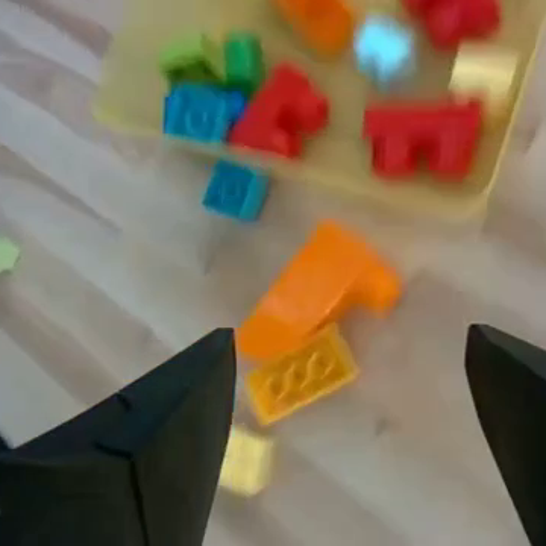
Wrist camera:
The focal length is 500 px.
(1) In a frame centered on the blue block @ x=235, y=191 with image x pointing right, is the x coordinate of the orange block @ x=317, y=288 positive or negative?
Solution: positive
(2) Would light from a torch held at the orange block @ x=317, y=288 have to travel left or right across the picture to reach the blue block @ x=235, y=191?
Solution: left
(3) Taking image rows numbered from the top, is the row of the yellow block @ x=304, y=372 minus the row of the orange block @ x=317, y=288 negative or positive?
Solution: positive
